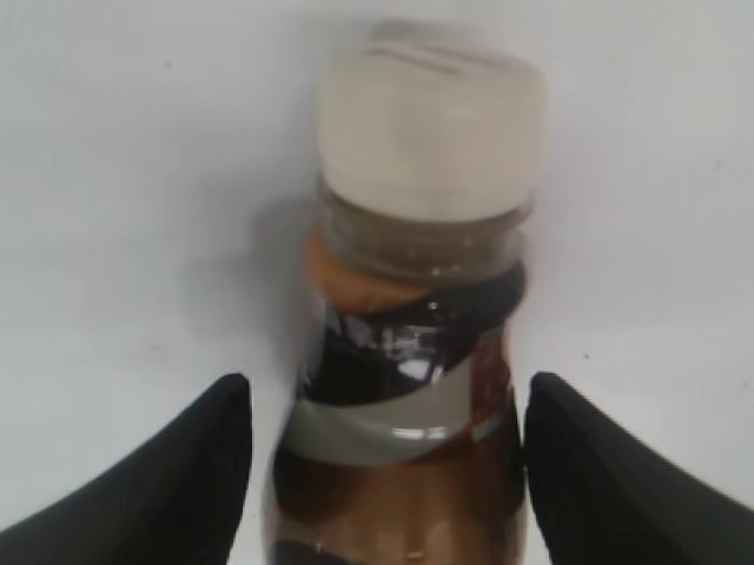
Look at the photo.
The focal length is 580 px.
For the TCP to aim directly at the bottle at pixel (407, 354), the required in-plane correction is zero centimetres to the right and three centimetres up.
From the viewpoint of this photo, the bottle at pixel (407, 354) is eight centimetres away.
